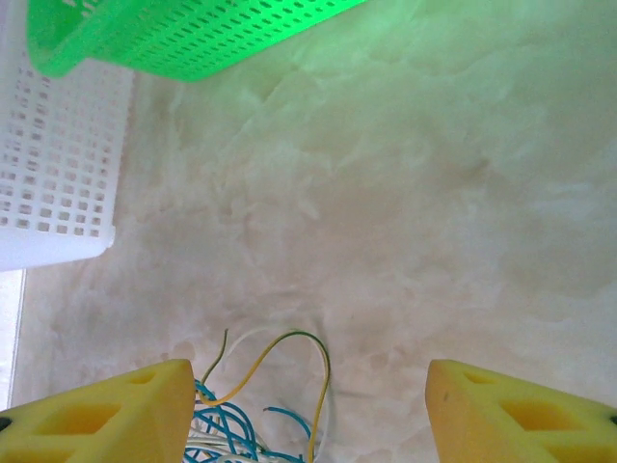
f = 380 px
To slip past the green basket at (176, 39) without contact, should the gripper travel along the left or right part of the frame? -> right
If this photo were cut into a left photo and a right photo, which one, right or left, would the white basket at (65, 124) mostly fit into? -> left
